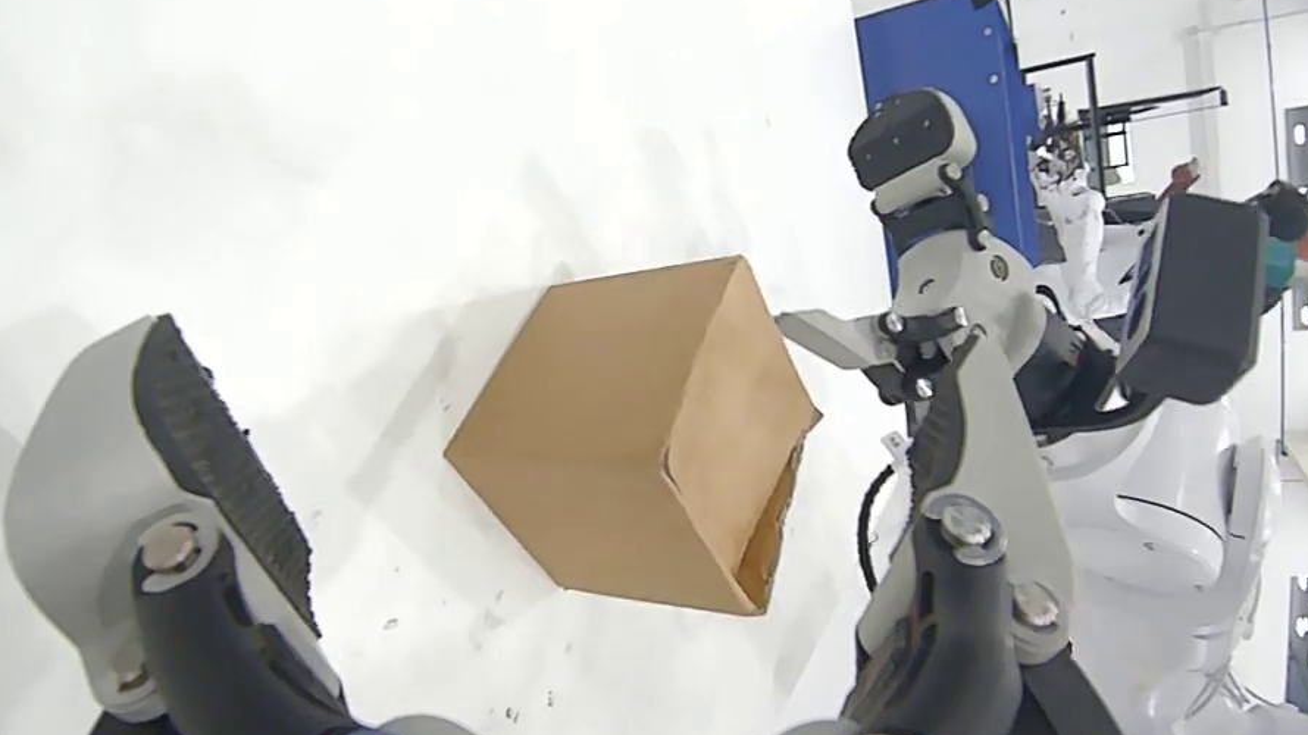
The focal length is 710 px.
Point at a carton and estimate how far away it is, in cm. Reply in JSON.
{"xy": [629, 441], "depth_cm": 18.7}
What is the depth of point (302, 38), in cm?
18.6
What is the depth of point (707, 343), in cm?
20.3
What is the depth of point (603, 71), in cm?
31.2
